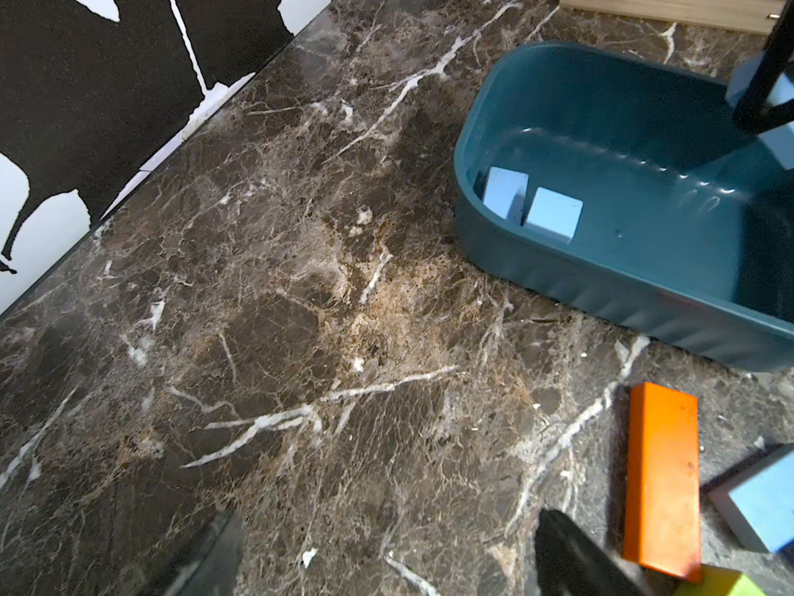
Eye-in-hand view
Query: To get the blue cube at (x=553, y=211) closer to the gripper, should someone slide it right or left in the camera image?
a. right
b. left
Result: b
Query: Which edge of the photo, left or right, is the blue cube at (x=553, y=211) nearer to?
a. right
b. left
Result: a
